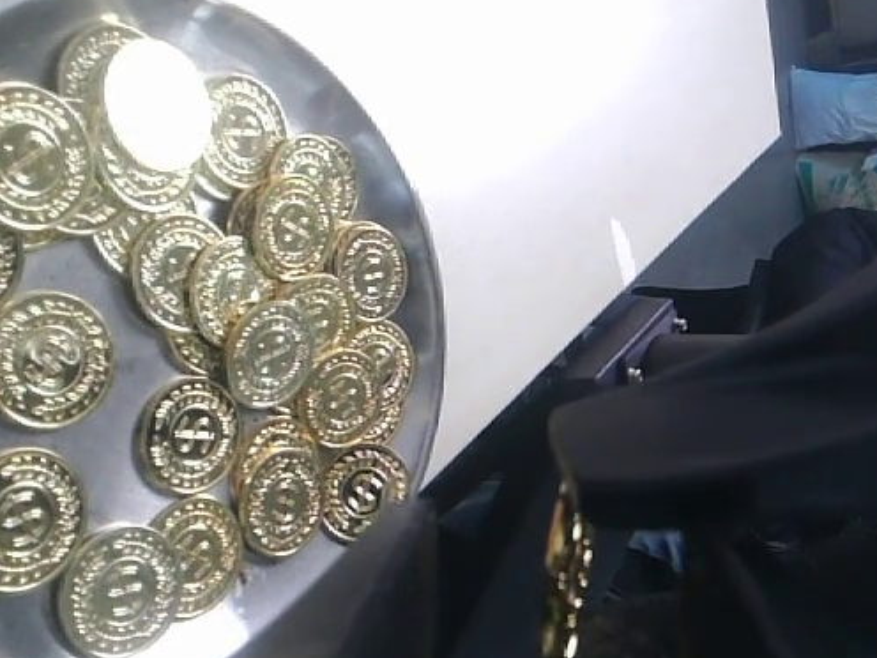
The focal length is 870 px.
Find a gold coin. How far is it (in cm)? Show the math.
Location: (122, 582)
Edges: (108, 530), (129, 656)
Size in pixels = √((129 - 108)² + (656 - 530)²) = 128 px
Physical size ≈ 3.4 cm
Depth = focal length · physical size / size in pixels = 870 · 3.4 / 128 = 23.1 cm
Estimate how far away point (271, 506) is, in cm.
27.8
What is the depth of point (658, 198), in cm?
56.5
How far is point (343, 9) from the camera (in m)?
0.314
